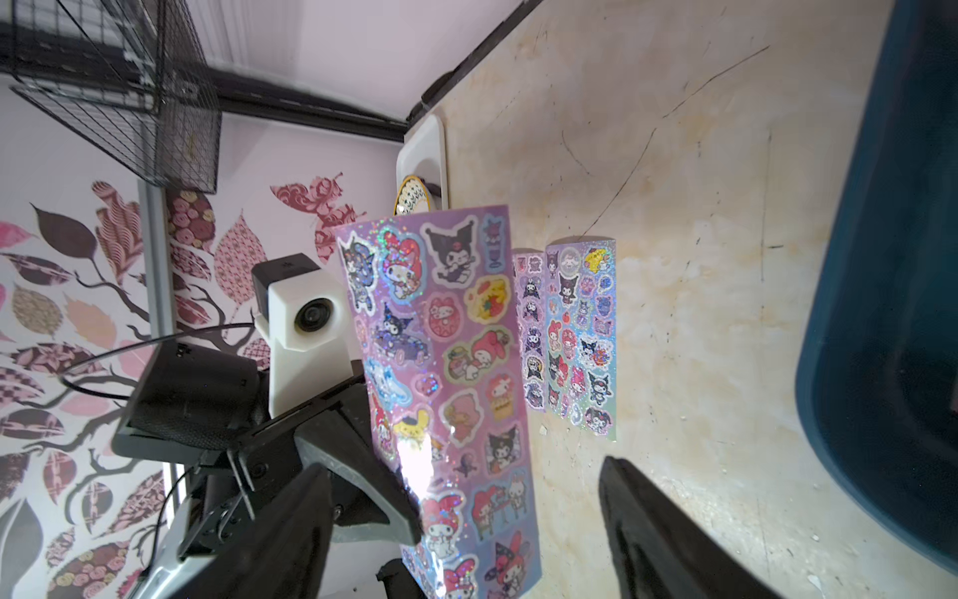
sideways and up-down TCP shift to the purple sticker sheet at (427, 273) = 1.5 cm to the left, then 3.8 cm up.
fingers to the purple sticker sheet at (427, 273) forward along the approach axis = 4.8 cm.
